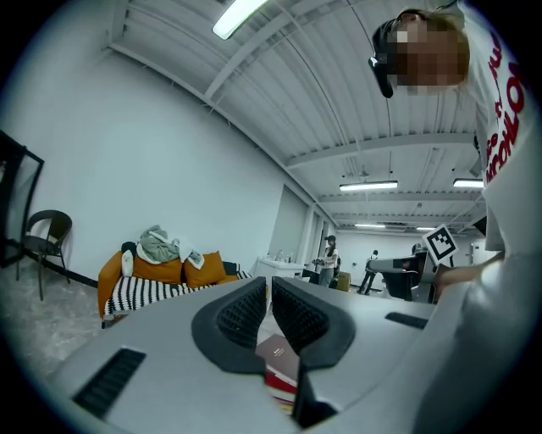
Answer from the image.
Do you have the sofa in sight? (yes/no) Answer: Yes
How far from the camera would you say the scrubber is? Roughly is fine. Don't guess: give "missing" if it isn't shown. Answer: missing
What's the camera depth reading for the spot at [318, 268]? Roughly is fine. Answer: Roughly 4.7 metres
